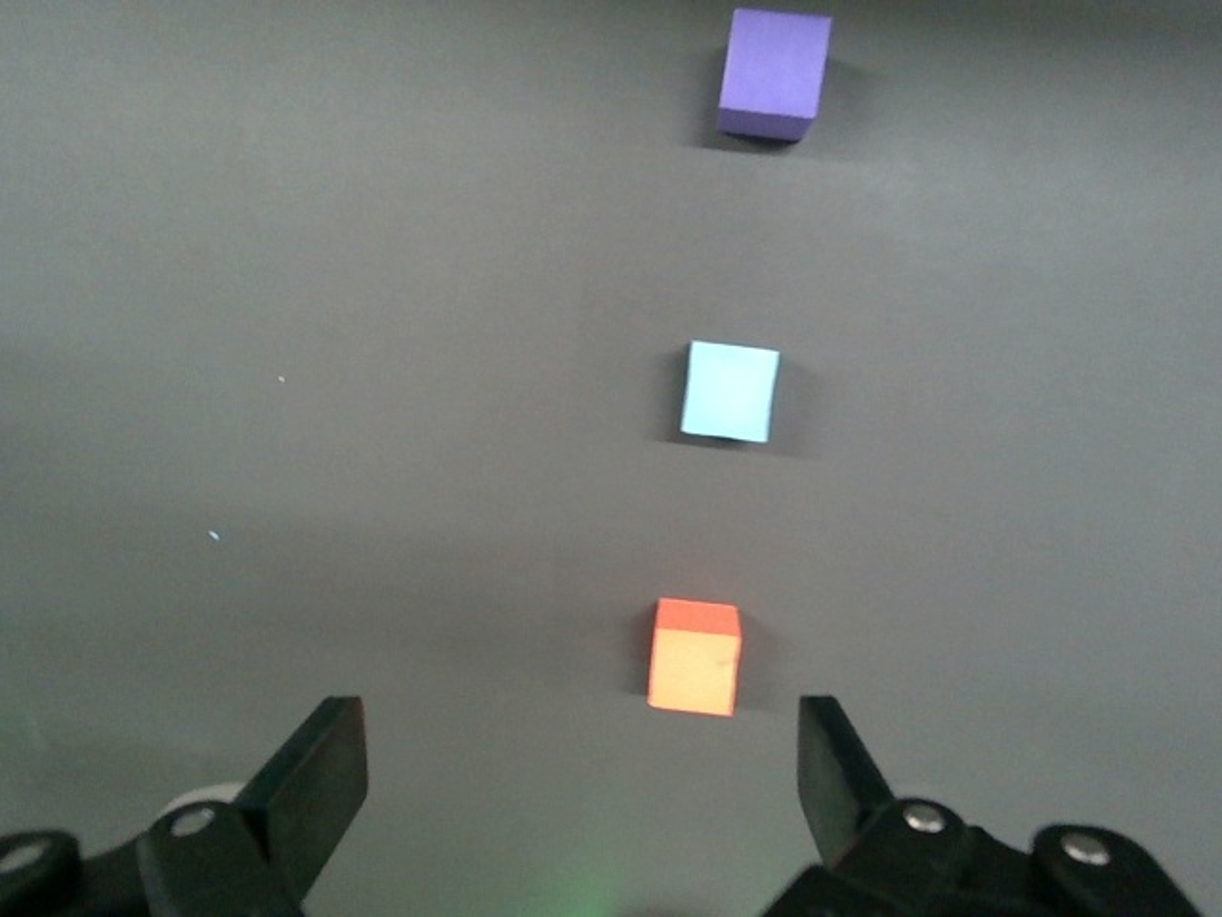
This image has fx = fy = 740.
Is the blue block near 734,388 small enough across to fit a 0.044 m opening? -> No
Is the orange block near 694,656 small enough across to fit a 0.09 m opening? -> Yes
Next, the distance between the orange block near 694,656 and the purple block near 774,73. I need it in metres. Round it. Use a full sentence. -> A straight line from the orange block near 694,656 to the purple block near 774,73 would be 0.40 m long.
